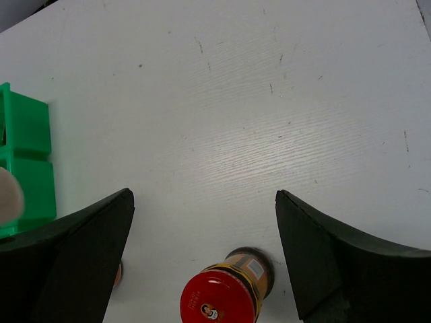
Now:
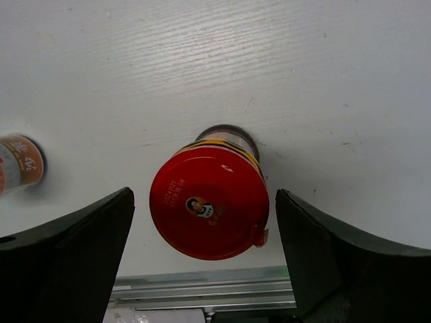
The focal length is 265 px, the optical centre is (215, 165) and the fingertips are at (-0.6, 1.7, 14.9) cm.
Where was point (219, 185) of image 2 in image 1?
[221, 297]
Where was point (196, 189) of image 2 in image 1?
[207, 298]
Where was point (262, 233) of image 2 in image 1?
out of view
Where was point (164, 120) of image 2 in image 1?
[205, 241]
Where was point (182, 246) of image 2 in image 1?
out of view
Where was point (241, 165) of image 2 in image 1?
[236, 284]
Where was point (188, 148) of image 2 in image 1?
[205, 271]
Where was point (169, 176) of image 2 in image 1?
[191, 288]
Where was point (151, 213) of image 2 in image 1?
[180, 314]
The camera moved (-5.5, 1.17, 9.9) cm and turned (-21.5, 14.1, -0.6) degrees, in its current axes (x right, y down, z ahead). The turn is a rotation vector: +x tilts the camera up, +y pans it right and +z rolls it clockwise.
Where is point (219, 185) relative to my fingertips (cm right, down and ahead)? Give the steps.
Same point in image 1: (221, 297)
Lens distortion: small
With the camera's turn undone = (221, 297) rotated by (21.5, -14.1, 0.6) degrees = (156, 189)
Parallax in x = 156 - 219 = -63 px
Pixels from centre = 156 - 215 = -59 px
Depth = (focal length * move right - pixels from centre * move ahead) / parallax = (265 * (-5.5) - (-59) * 9.9) / (-63) = (-1457.5 - (-584.1)) / (-63) = -873.4 / (-63) = 13.9 cm
Right of the camera = (x - centre x) * depth / focal length = (219 - 215) * 13.9 / 265 = 0.2 cm
Down from the camera = (y - centre y) * depth / focal length = (185 - 165) * 13.9 / 265 = 1.0 cm
Offset = (right, down, depth) - fingertips = (0.2, 1.0, 13.9) - (-0.6, 1.7, 14.9) = (0.8, -0.7, -1.0) cm
Between the fingers? maybe
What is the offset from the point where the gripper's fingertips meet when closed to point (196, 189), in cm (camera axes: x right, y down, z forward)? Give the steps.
Same point in image 1: (207, 298)
Lens distortion: small
With the camera's turn undone = (207, 298) rotated by (21.5, -14.1, 0.6) degrees = (143, 191)
Parallax in x = 143 - 196 = -53 px
Pixels from centre = 143 - 215 = -72 px
Depth = (focal length * move right - pixels from centre * move ahead) / parallax = (265 * (-5.5) - (-72) * 9.9) / (-53) = (-1457.5 - (-712.8)) / (-53) = -744.7 / (-53) = 14.1 cm
Right of the camera = (x - centre x) * depth / focal length = (196 - 215) * 14.1 / 265 = -1.0 cm
Down from the camera = (y - centre y) * depth / focal length = (189 - 165) * 14.1 / 265 = 1.3 cm
Offset = (right, down, depth) - fingertips = (-1.0, 1.3, 14.1) - (-0.6, 1.7, 14.9) = (-0.4, -0.4, -0.8) cm
Between the fingers? yes
